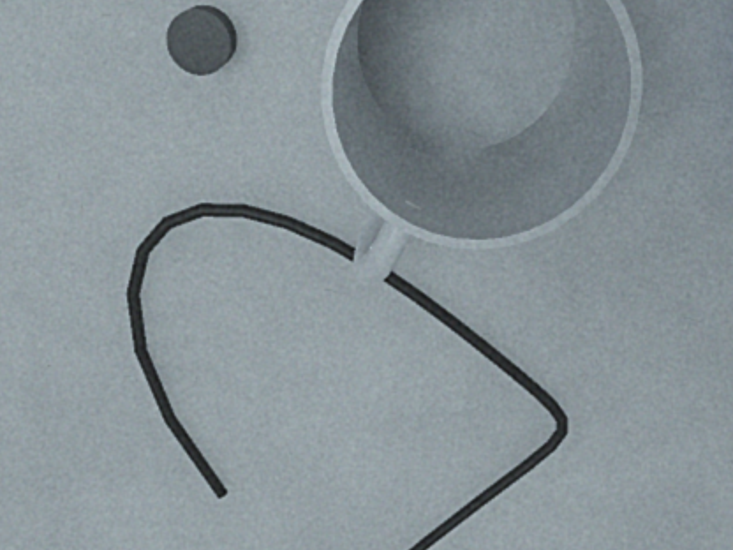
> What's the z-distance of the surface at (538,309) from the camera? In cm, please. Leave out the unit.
39.9
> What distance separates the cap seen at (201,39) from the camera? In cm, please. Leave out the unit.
35.0
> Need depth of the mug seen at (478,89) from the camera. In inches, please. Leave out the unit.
14.2
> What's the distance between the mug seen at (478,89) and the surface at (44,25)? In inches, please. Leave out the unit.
6.7
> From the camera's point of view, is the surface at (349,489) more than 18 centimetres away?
Yes
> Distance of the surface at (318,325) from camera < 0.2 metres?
No
